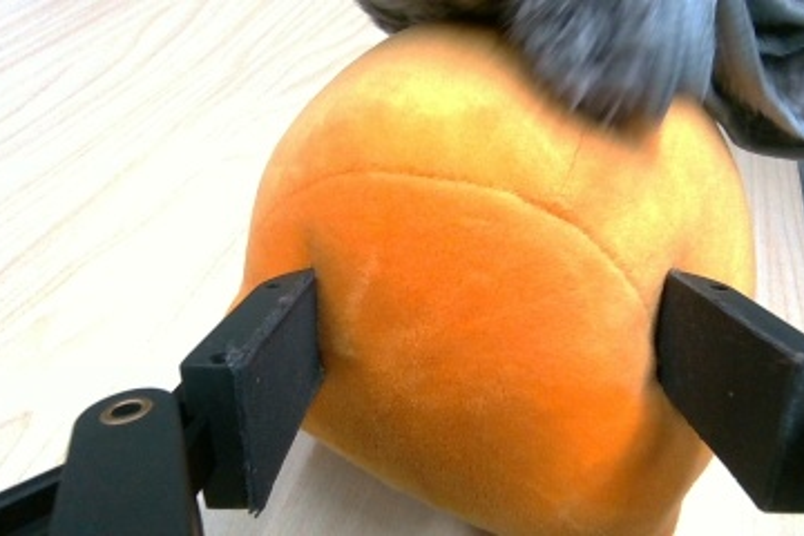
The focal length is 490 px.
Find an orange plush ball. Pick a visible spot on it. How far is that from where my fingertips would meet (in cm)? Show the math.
Where the fingertips would meet: at (485, 300), depth ≈ 11.4 cm
Orange plush ball: at (485, 324), depth ≈ 8.3 cm
Ahead = object depth - fingertip depth = 8.3 - 11.4 = -3.1 cm
Right of the fingertips ≈ -0.3 cm
Down from the fingertips ≈ 0.2 cm
Straight-line distance = √(ahead² + right² + down²) = √((-3.1)² + (-0.3)² + 0.2²) = 3.1 cm
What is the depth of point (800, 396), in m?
0.065
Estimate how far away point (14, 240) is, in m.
0.187
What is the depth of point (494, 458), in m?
0.089
